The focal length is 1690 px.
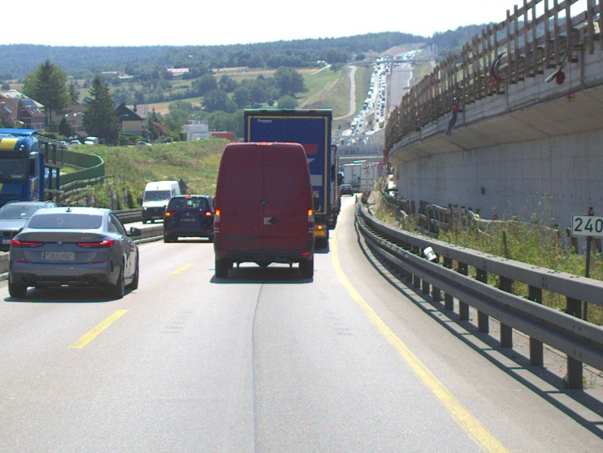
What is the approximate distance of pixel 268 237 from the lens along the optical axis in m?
32.0

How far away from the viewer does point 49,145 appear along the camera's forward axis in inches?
2332

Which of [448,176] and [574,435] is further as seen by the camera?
[448,176]

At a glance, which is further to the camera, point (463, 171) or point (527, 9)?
point (463, 171)

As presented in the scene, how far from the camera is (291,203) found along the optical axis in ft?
105

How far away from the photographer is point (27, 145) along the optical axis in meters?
58.8

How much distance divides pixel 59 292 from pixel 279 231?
545 centimetres

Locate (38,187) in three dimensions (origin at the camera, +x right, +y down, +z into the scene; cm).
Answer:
(-915, -136, 5855)

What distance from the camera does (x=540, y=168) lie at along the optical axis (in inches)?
1802

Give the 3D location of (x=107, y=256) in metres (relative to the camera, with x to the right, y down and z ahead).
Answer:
(-2.93, 0.45, 25.44)

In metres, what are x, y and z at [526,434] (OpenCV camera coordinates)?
(1.55, 1.42, 11.65)

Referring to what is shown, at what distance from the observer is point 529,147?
156ft

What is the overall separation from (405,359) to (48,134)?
44.5 m

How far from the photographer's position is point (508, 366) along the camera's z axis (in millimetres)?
16506

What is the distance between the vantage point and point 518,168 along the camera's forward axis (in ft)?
164

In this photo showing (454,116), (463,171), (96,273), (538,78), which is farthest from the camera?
(463,171)

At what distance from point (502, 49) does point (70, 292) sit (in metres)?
18.9

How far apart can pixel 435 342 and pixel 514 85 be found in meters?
23.0

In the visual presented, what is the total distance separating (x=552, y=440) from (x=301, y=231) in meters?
20.7

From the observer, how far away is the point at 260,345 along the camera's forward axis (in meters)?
18.3

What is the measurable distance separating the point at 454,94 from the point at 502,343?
39549mm

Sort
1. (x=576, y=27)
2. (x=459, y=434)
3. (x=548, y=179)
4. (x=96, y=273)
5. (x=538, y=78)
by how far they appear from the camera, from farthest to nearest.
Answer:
(x=548, y=179) → (x=538, y=78) → (x=576, y=27) → (x=96, y=273) → (x=459, y=434)

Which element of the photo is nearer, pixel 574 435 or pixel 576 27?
pixel 574 435
